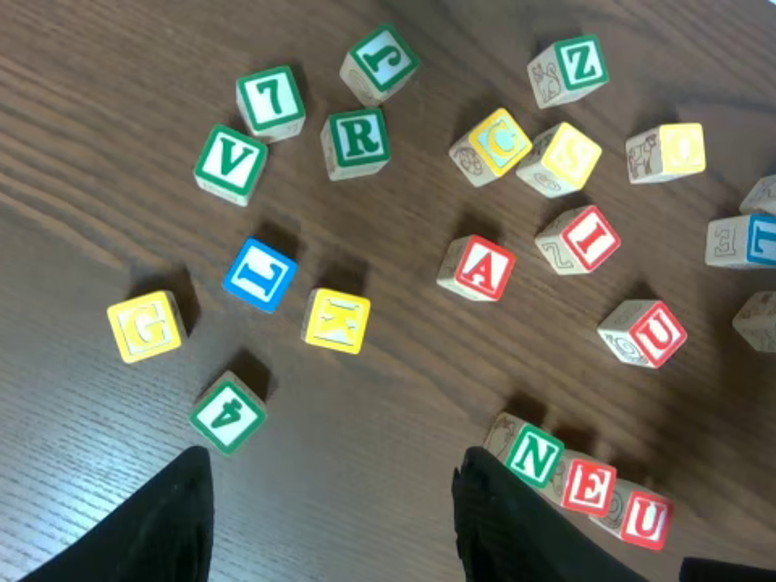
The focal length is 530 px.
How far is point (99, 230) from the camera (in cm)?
28.9
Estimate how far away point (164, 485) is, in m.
0.077
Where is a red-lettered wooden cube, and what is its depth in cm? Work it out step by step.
Pixel: (476, 269)
Edge pixels: (464, 296), (488, 242)
Apparent size = √((488 − 464)² + (296 − 242)²) = 59 px
Actual size ≈ 3.4 cm
Distance from the camera = focal length × actual size / apparent size = 530 × 3.4 / 59 = 30.5 cm
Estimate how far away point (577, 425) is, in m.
0.334
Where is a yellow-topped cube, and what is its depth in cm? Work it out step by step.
Pixel: (555, 170)
Edge pixels: (534, 144), (585, 178)
Apparent size = √((585 − 534)² + (178 − 144)²) = 61 px
Actual size ≈ 3.5 cm
Distance from the camera = focal length × actual size / apparent size = 530 × 3.5 / 61 = 30.4 cm
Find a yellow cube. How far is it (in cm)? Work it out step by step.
Pixel: (144, 317)
Edge pixels: (115, 336), (179, 315)
Apparent size = √((179 − 115)² + (336 − 315)²) = 67 px
Actual size ≈ 3.3 cm
Distance from the camera = focal length × actual size / apparent size = 530 × 3.3 / 67 = 26.1 cm
